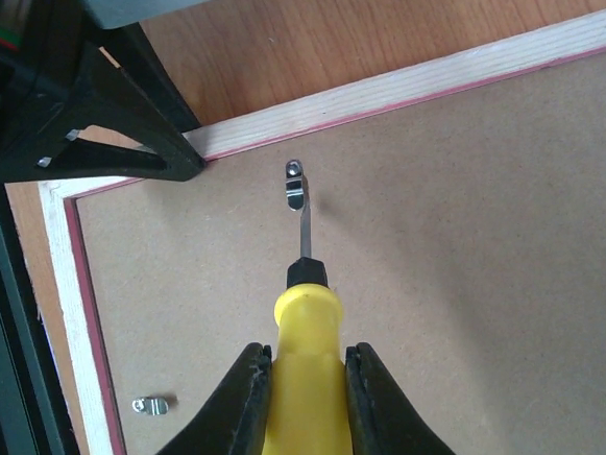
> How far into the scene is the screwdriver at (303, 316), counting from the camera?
0.104 metres.
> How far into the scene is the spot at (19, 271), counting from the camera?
0.235 metres.
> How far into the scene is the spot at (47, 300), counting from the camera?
0.230 metres.
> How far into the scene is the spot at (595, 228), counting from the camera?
0.163 metres.
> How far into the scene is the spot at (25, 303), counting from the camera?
0.234 metres.
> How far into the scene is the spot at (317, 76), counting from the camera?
0.196 metres.
